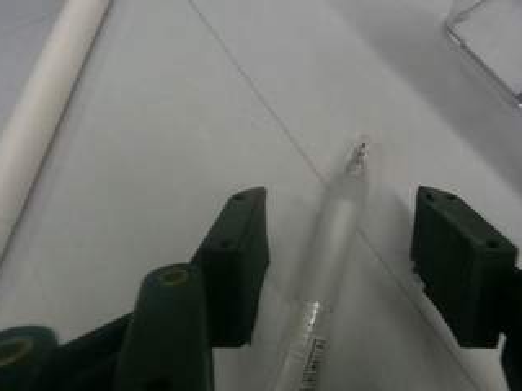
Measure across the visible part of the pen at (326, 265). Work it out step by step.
Actual span: about 1.2 cm
Edges: (305, 259), (343, 270)
Apparent span = sqrt((343 - 305)^2 + (270 - 259)^2) = 40 px
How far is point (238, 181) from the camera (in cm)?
11.7
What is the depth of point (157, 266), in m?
0.11
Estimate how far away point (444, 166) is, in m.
0.12
